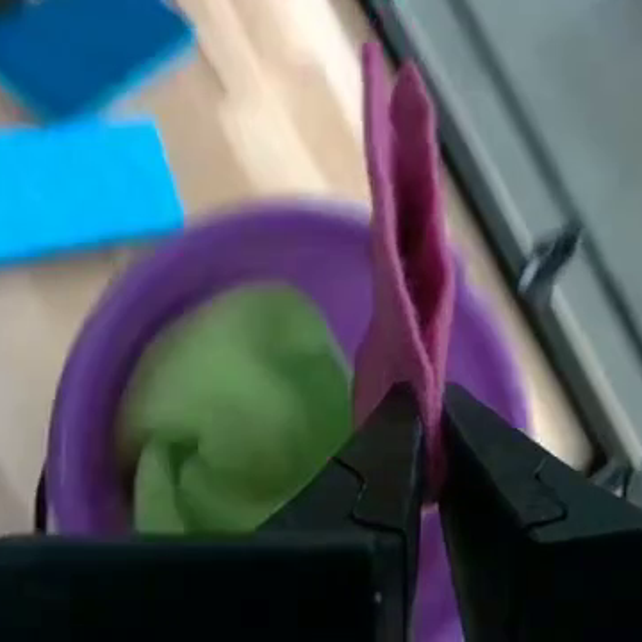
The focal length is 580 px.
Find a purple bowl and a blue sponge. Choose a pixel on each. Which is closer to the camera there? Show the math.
Purple bowl: pixel (289, 241), depth ~ 22.4 cm
Blue sponge: pixel (65, 188), depth ~ 28.7 cm
Depths: 22.4 < 28.7
Answer: purple bowl
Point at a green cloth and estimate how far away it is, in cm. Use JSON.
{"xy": [238, 393], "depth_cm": 20.1}
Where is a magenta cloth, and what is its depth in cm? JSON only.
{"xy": [402, 355], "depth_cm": 10.4}
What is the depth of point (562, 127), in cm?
182.8
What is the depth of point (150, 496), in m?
0.185
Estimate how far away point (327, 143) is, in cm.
38.2
